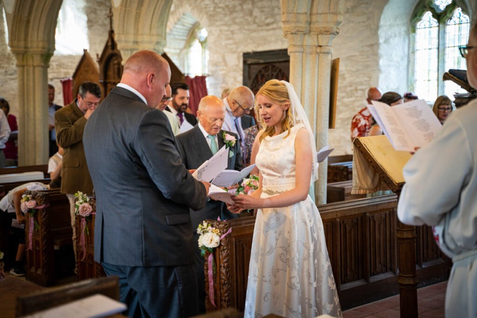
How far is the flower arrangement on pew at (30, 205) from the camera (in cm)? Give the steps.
Edge pixels: (30, 192), (30, 217)
Physical size ≈ 25.8 cm
Size in pixels = 217 - 192 = 25 px
Focal length ≈ 550 px
Distance = focal length * physical size / size in pixels = 550 * 25.8 / 25 = 567.6 cm
